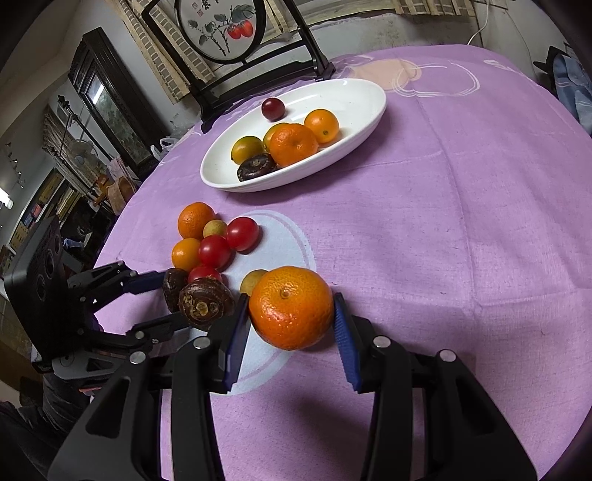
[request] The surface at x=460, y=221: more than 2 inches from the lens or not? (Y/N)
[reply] Y
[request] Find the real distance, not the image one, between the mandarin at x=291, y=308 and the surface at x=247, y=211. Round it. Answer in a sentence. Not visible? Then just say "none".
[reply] Between the mandarin at x=291, y=308 and the surface at x=247, y=211, the distance is 6 inches.
